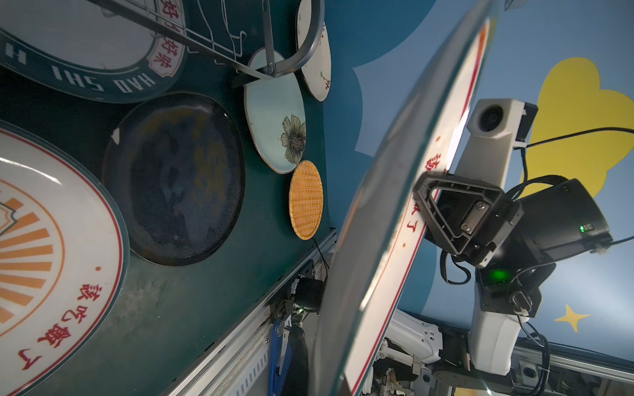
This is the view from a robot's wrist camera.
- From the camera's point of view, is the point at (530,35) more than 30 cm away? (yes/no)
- yes
